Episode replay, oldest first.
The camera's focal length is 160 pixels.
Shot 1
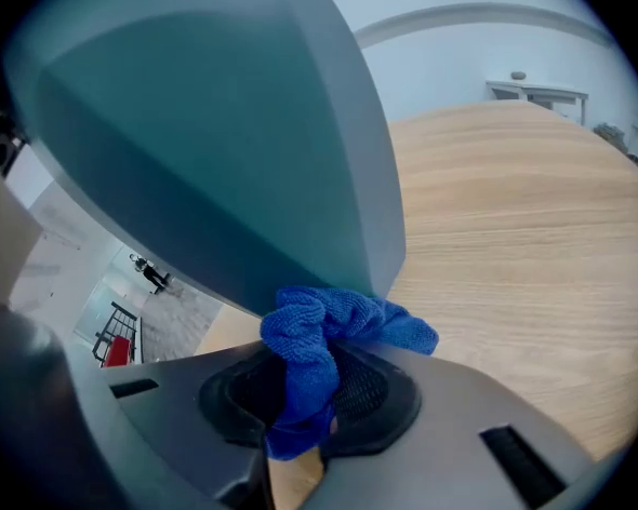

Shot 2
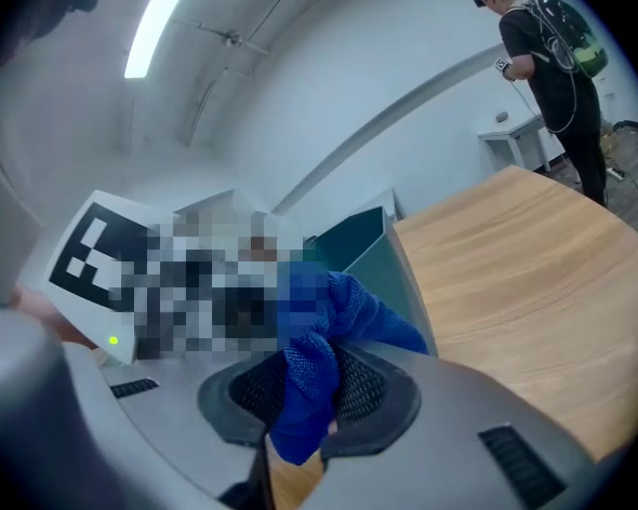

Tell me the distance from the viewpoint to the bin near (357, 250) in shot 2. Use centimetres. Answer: 27.2 centimetres
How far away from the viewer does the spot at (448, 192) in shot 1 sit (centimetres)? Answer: 17.1 centimetres
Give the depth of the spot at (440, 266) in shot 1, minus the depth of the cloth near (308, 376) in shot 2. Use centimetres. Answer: 5.4 centimetres
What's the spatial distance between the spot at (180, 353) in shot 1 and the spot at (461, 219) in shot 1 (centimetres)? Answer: 276.7 centimetres
